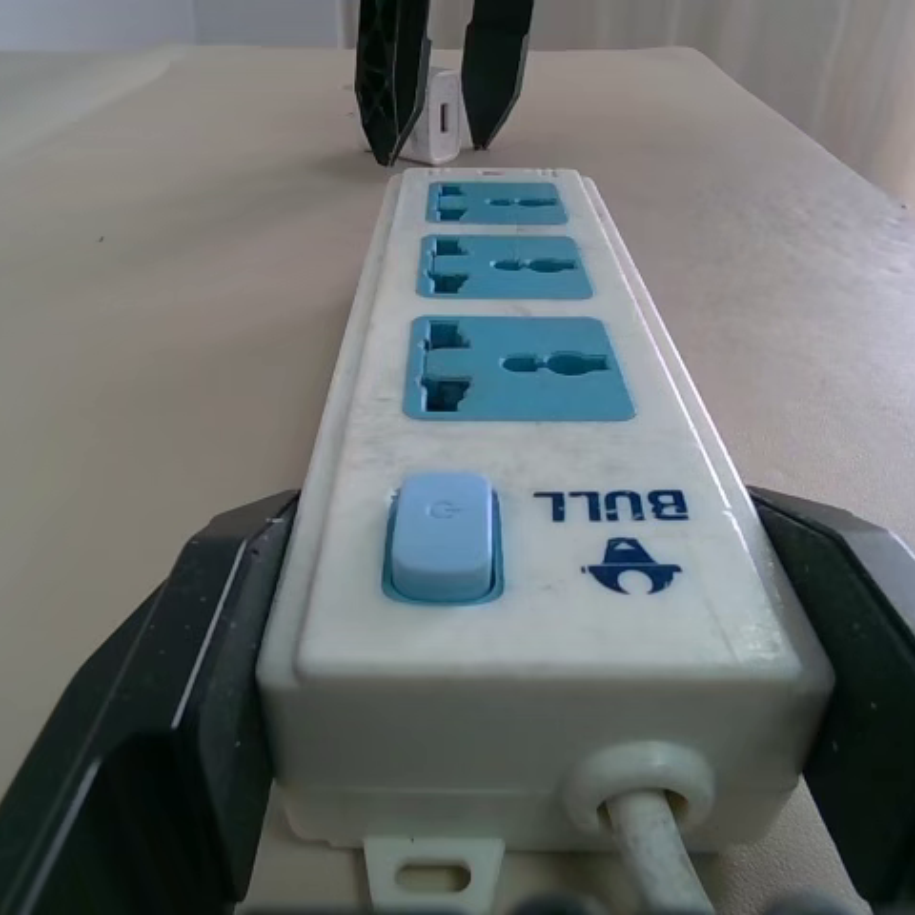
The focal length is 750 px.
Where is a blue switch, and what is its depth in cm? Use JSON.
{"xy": [441, 540], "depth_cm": 8.1}
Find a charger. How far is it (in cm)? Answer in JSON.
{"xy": [441, 119], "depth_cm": 31.6}
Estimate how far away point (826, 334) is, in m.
0.20
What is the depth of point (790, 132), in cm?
37.4
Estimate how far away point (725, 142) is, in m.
0.36
